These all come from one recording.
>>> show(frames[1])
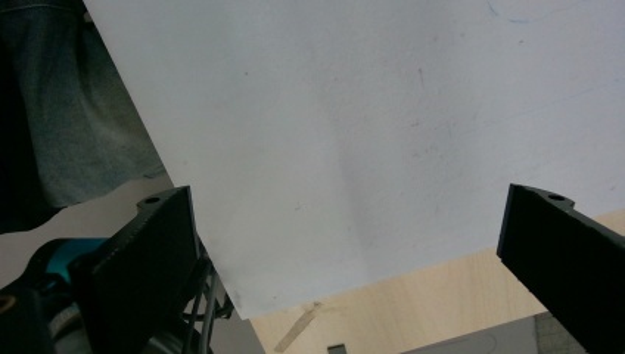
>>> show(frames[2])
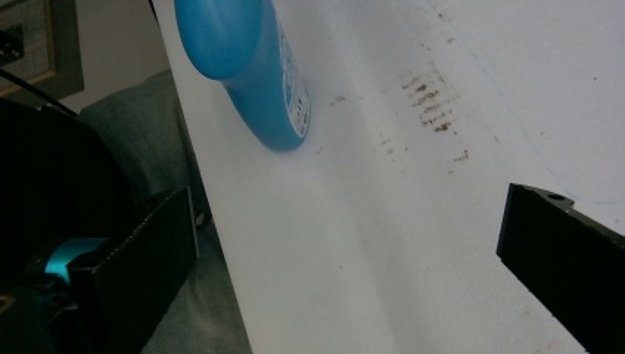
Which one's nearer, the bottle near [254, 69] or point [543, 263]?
point [543, 263]
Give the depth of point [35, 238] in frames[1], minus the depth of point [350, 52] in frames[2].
628 millimetres
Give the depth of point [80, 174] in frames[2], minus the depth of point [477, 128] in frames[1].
96 millimetres
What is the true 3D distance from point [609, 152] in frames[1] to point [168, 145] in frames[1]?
~391 millimetres
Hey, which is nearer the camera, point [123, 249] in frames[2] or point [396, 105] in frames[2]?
point [123, 249] in frames[2]
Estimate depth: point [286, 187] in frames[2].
~311 millimetres
